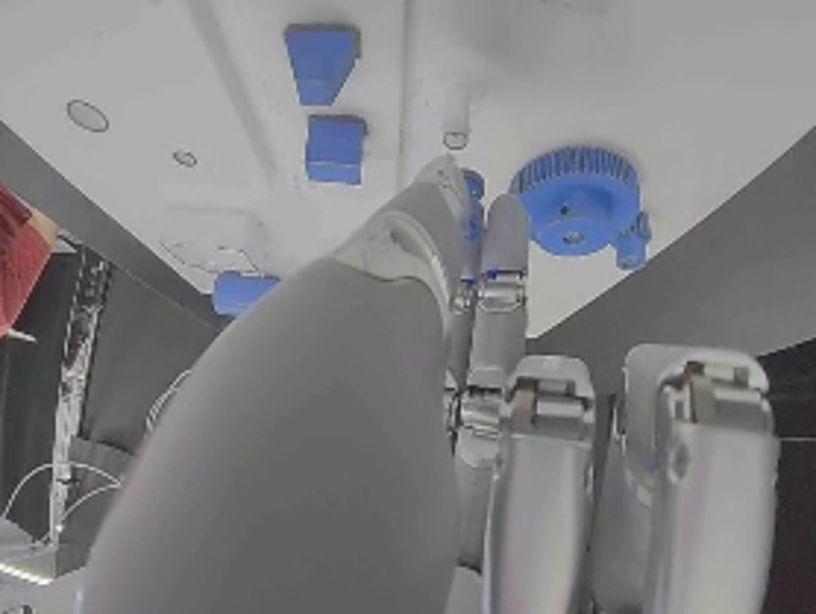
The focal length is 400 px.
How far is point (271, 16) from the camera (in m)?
0.109
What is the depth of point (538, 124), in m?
0.138
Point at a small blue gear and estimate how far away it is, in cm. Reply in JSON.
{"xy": [573, 201], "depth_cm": 15.0}
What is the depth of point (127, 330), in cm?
148.6
